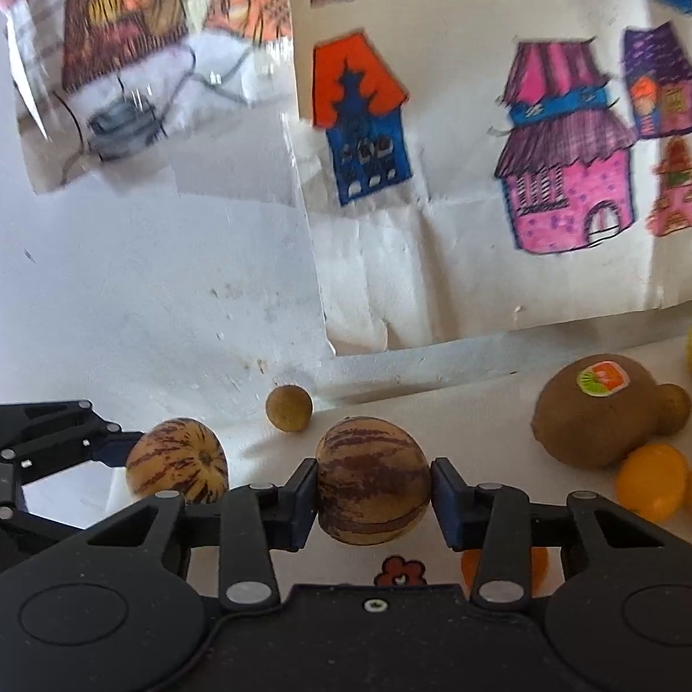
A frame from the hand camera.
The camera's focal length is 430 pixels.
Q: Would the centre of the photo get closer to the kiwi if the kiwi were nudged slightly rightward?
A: No
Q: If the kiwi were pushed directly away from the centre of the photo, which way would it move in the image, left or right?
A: Right
